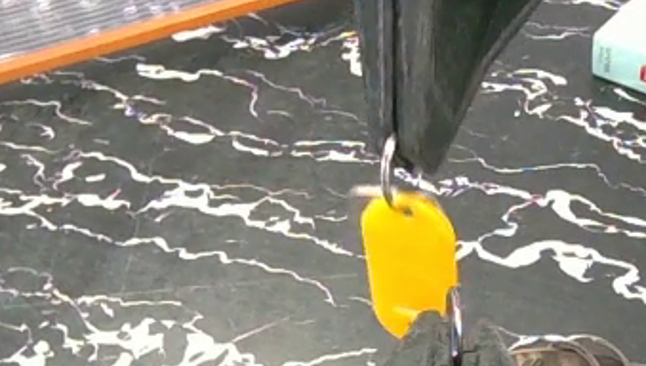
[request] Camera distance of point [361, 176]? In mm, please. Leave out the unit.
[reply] 499
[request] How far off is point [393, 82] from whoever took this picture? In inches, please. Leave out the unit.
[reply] 6.6
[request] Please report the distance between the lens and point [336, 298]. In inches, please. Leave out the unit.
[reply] 17.0
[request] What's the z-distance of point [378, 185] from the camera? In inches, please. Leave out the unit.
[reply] 19.3
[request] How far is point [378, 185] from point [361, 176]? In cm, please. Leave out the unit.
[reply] 1.5
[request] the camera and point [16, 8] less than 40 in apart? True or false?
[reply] true
